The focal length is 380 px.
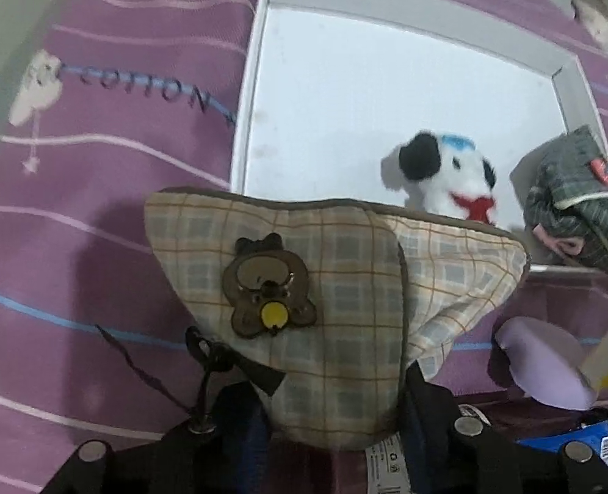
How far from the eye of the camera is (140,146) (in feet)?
0.558

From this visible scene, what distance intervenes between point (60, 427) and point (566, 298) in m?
0.292

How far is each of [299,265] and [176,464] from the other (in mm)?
57

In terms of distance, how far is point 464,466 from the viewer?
6.4cm

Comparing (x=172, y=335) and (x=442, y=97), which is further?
(x=442, y=97)

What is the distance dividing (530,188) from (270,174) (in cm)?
17.7

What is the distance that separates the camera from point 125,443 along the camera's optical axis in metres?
0.127

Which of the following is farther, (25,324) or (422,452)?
(25,324)

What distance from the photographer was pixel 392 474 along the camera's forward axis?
0.117 m

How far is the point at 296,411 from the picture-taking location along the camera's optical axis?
91 millimetres

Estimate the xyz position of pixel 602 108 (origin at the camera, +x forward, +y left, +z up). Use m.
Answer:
(0.248, -0.271, 0.133)

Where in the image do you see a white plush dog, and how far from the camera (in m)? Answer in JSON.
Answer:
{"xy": [450, 176], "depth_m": 0.182}

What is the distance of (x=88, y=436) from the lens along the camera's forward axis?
0.123m

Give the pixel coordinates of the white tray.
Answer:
[251,102]

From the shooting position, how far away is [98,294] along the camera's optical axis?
15.0 cm

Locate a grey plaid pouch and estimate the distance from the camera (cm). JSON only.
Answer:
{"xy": [581, 218], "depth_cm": 18.7}

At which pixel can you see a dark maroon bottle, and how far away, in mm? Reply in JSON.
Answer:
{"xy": [337, 487], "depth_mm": 114}

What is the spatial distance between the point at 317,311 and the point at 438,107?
19.7cm

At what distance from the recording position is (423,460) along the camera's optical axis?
6.8 cm

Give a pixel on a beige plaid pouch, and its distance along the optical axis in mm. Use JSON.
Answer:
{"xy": [331, 298], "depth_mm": 97}

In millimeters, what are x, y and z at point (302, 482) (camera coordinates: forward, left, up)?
(147, 2, -107)

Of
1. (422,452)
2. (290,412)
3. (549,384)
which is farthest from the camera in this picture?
(549,384)
